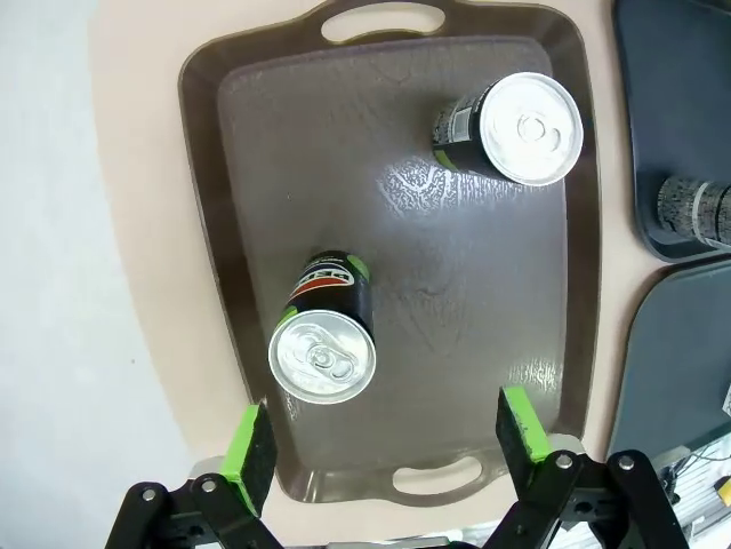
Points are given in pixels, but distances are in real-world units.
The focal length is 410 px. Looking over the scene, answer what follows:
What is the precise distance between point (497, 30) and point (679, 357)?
367 mm

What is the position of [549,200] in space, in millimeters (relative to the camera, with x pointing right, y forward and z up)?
(141, 293, 61)

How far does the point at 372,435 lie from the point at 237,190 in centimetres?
23.6

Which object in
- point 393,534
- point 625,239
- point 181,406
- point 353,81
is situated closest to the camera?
point 353,81

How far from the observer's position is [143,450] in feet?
1.187

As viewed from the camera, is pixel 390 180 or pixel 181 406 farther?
pixel 181 406

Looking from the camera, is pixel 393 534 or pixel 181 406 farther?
pixel 393 534

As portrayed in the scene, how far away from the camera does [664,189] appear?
11.30 inches

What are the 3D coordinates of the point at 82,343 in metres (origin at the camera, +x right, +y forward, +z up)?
(-0.264, 0.321, -0.059)

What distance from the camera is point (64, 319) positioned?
314mm

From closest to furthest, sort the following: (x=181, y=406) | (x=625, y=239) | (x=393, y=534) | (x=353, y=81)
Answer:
(x=353, y=81), (x=625, y=239), (x=181, y=406), (x=393, y=534)

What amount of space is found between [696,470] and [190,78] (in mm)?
1091

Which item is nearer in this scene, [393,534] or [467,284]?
[467,284]

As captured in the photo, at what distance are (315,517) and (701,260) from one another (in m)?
0.481

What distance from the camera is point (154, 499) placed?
91 mm

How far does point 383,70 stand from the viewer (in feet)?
0.859

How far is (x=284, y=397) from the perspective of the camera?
0.338 m

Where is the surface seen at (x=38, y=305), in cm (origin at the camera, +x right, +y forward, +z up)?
(-31.5, 31.0, -2.5)

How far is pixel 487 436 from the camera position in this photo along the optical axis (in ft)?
1.175

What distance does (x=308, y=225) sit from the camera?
29.4 cm

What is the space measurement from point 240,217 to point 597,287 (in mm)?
278

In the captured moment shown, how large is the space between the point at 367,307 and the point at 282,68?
0.573ft

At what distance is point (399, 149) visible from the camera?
0.915ft
